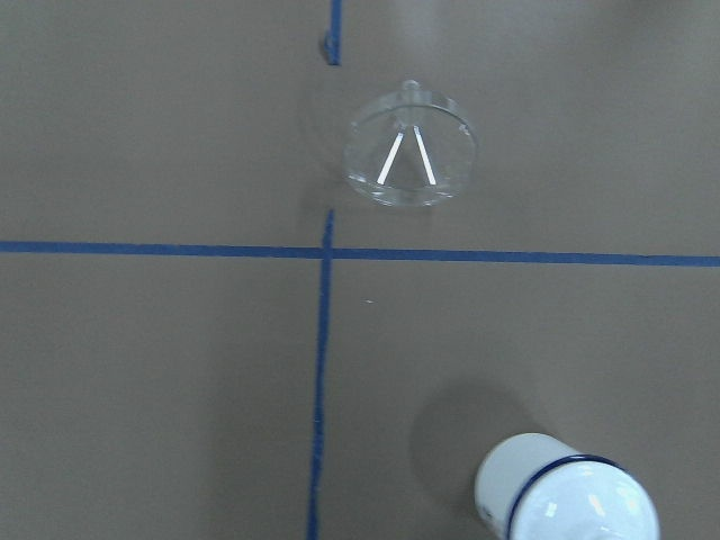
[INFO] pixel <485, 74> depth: 0.494 metres.
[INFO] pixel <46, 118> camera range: 0.458 metres.
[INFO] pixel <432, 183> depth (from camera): 0.483 metres.
